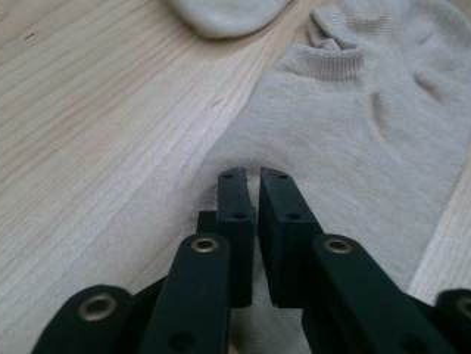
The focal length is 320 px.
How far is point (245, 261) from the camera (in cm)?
7.5
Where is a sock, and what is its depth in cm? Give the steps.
Pixel: (356, 117)
Opposite edges: (260, 81), (464, 161)
Apparent span = √((464 − 260)² + (161 − 81)²) = 219 px
Actual span ≈ 8.8 cm
Depth = focal length × actual span ÷ apparent span = 320 × 8.8 ÷ 219 = 12.9 cm
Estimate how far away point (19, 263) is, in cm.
10.5
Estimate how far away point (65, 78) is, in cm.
13.8
